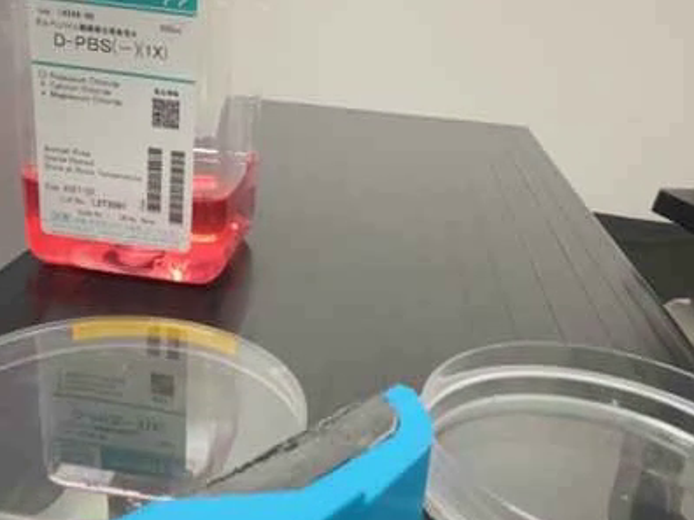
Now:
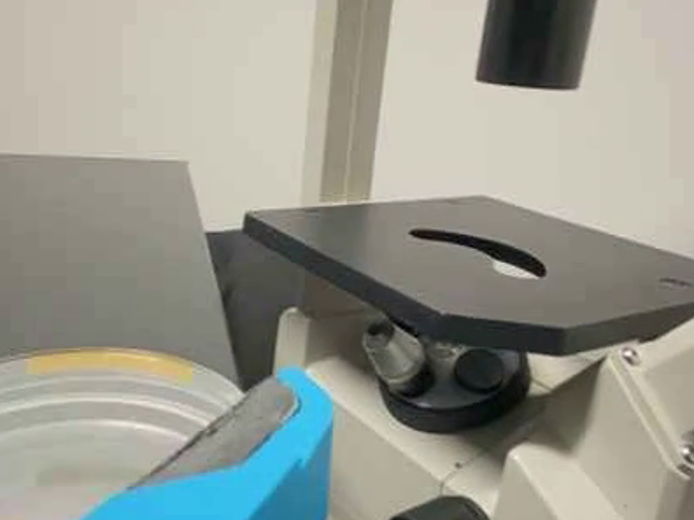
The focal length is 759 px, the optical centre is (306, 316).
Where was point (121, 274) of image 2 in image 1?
[525, 243]
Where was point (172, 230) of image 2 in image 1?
[553, 201]
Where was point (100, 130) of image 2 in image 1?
[409, 91]
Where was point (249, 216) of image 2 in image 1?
[666, 193]
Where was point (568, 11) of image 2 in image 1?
out of view
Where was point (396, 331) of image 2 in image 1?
out of view
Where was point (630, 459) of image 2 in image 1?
out of view
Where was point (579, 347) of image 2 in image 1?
out of view
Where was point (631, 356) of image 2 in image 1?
out of view
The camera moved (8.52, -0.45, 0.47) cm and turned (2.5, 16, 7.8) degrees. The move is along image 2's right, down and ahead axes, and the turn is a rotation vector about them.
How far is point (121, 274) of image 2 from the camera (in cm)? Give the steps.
In image 1: (525, 243)
Lens distortion: small
With the camera's turn undone = (525, 243) rotated by (-2.5, -16, -7.8) degrees = (298, 265)
Disparity in x = 298 - 121 = 177 px
Pixels from centre = 298 - 306 = -8 px
Depth = (focal length · move right - pixels from centre · move ahead) / disparity = (759 · 8.52 - (-8) · 0.47) / 177 = (6466.68 - (-3.76)) / 177 = 6470.44 / 177 = 36.6 cm
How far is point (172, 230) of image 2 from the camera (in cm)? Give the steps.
In image 1: (553, 201)
Lens distortion: small
With the camera's turn undone = (553, 201) rotated by (-2.5, -16, -7.8) degrees = (318, 223)
Disparity in x = 318 - 172 = 146 px
Pixels from centre = 318 - 306 = 12 px
Depth = (focal length · move right - pixels from centre · move ahead) / disparity = (759 · 8.52 - 12 · 0.47) / 146 = (6466.68 - 5.64) / 146 = 6461.04 / 146 = 44.3 cm
